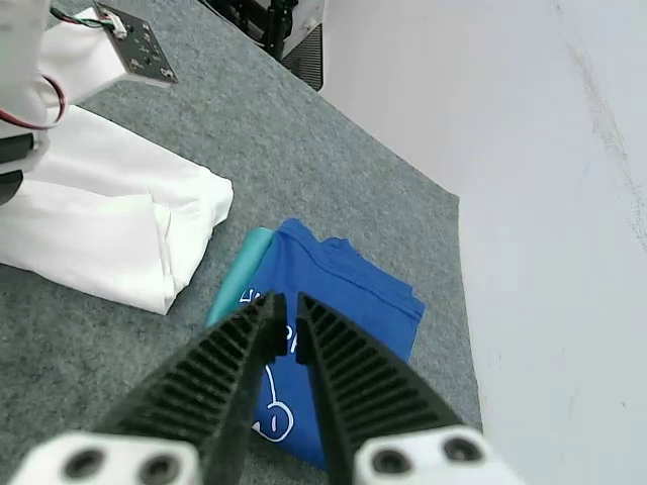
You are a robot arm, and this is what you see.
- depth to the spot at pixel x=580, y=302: 53.5 cm
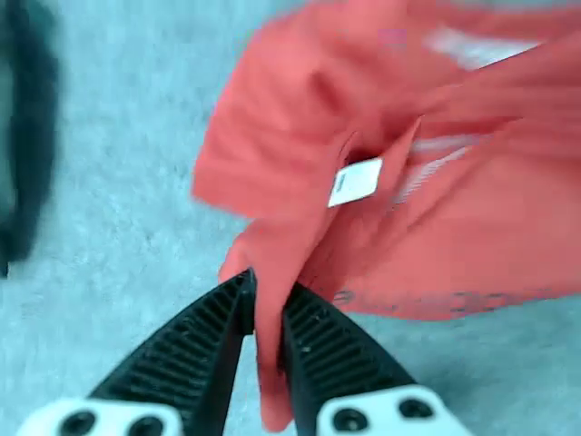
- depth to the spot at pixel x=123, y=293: 28.3 cm
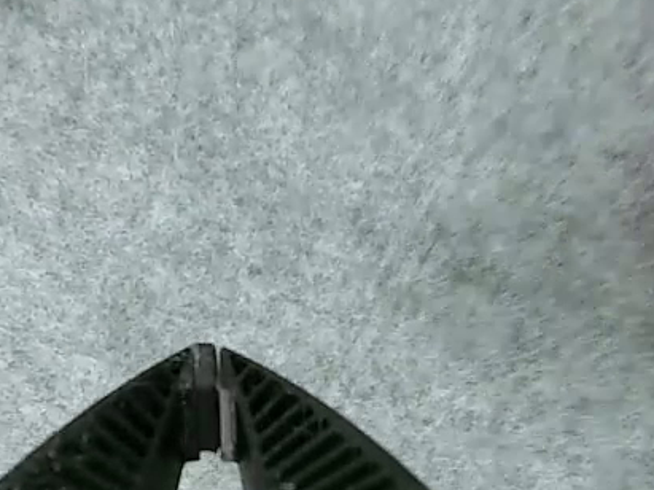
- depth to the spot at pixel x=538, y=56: 20.8 cm
